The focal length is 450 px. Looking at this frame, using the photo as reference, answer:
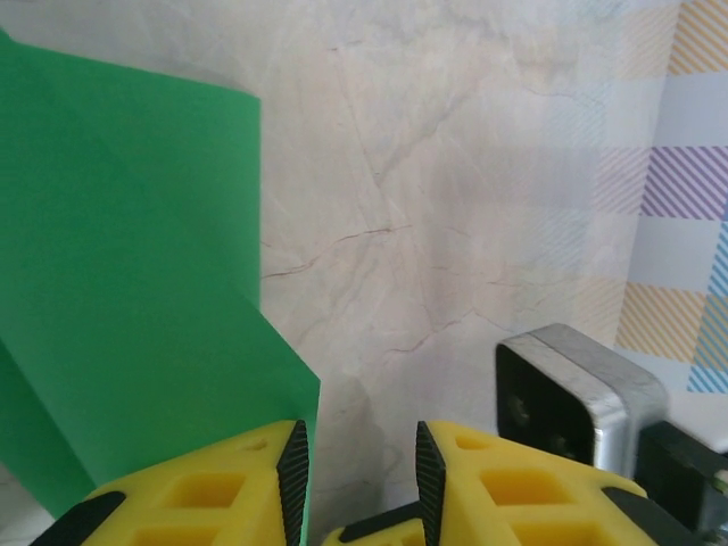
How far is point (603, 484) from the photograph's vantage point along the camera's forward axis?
6.3cm

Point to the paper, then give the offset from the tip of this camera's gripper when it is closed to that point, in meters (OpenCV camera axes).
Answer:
(125, 263), offset (-0.039, -0.037, -0.020)

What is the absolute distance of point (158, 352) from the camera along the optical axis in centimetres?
7.8

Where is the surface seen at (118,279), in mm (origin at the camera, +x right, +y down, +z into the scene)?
(-39, 1, 72)

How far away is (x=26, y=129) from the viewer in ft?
0.210

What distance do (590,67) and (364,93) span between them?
233 mm

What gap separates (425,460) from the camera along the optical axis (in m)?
0.085

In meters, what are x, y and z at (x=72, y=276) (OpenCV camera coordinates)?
(-0.044, 0.000, 0.068)

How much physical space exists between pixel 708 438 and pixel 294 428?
0.095 metres

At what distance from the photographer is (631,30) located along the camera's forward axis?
1.156 feet

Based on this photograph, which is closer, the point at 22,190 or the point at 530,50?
the point at 22,190

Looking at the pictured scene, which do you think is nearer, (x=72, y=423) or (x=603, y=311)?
(x=72, y=423)

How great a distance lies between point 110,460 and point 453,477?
0.187 feet

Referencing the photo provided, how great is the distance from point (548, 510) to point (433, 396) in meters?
0.143

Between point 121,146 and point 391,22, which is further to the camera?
point 391,22

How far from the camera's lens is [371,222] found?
0.475ft

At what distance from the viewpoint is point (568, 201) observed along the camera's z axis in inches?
11.82

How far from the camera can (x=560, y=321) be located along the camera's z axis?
0.335 m
